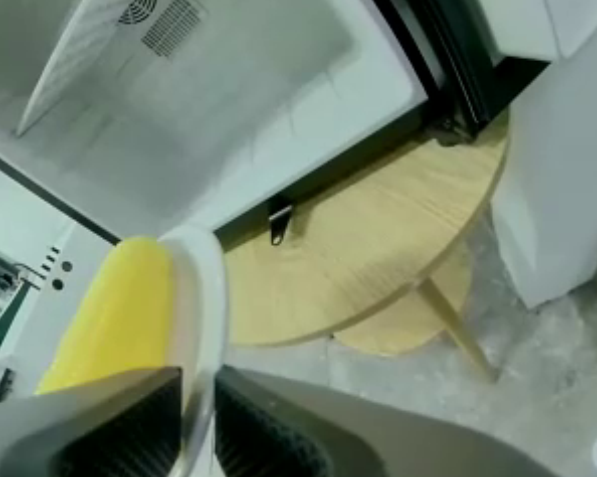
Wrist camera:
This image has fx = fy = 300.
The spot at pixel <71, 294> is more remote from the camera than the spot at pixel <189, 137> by 1554 millimeters.
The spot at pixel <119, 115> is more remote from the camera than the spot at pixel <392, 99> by 146 millimeters.
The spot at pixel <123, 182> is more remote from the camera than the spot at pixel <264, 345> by 95 millimeters.
